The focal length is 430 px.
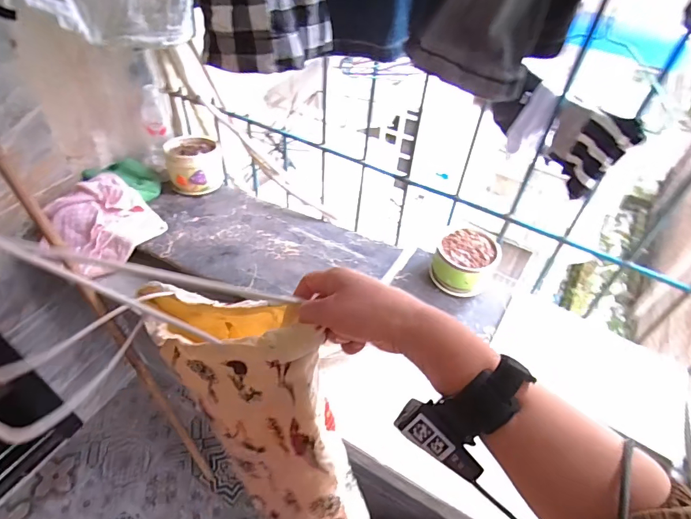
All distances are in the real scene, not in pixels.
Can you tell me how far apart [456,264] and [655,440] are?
1.580 feet

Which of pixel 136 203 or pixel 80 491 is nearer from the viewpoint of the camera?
pixel 136 203

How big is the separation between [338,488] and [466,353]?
0.763ft

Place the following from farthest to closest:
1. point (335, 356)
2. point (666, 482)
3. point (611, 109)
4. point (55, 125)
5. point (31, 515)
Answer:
1. point (31, 515)
2. point (55, 125)
3. point (335, 356)
4. point (611, 109)
5. point (666, 482)

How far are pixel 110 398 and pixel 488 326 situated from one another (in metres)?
1.293

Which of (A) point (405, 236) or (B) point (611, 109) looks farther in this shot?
(A) point (405, 236)

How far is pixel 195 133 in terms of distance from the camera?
1.218m

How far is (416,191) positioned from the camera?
0.946 metres

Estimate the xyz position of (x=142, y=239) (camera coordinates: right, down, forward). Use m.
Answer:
(-0.456, -0.045, 0.955)

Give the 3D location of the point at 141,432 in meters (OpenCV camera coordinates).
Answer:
(-0.672, 0.571, 1.402)

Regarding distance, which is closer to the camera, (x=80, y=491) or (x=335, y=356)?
(x=335, y=356)

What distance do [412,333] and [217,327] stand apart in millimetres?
348

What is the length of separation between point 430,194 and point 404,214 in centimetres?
8.1

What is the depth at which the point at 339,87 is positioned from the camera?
1415 millimetres

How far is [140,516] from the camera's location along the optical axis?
49.40 inches

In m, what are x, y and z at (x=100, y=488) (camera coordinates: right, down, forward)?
(-0.745, 0.696, 1.292)

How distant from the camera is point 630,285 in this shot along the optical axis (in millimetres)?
866

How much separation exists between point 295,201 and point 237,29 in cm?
87.6

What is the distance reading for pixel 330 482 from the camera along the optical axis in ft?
1.388

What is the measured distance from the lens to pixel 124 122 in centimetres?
110.7

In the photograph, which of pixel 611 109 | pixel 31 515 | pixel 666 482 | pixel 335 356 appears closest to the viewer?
pixel 666 482

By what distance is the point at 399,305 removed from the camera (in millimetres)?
332

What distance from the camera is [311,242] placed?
1.007m
